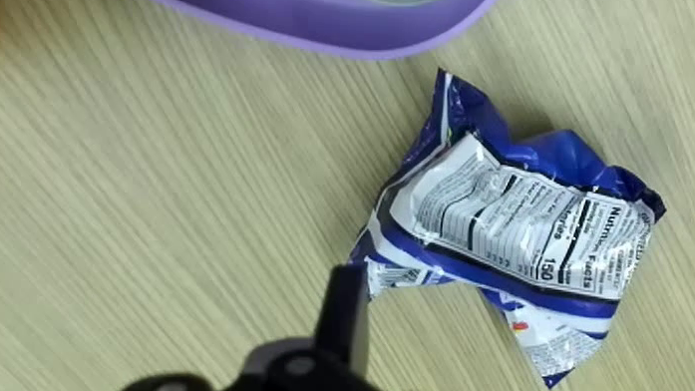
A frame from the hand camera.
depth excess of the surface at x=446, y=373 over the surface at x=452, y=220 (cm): 9.6
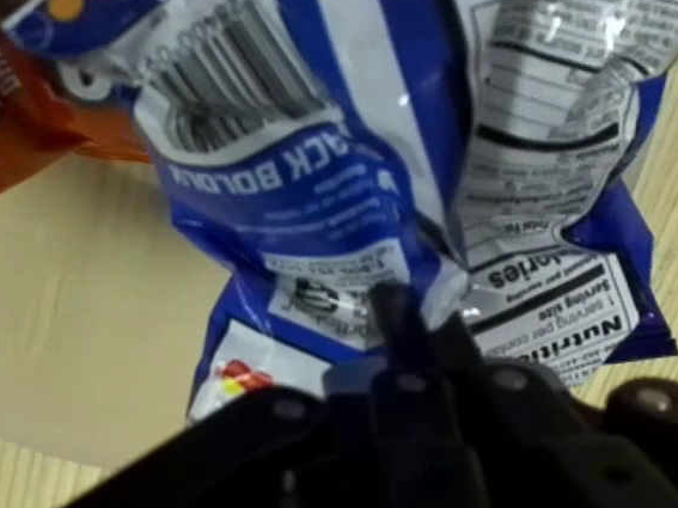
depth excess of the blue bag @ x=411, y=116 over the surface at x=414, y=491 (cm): 4.9
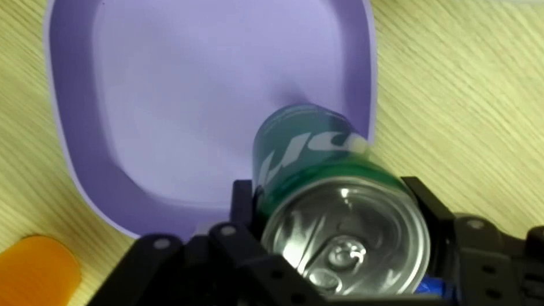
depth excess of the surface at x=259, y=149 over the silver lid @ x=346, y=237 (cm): 5.8
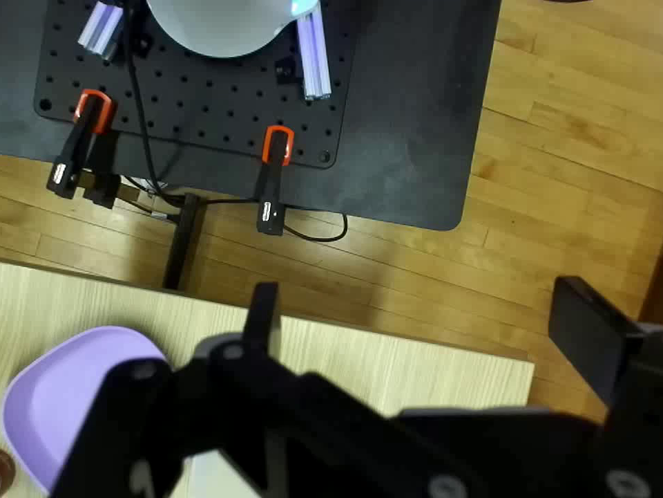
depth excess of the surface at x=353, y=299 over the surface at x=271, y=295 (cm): 119.0
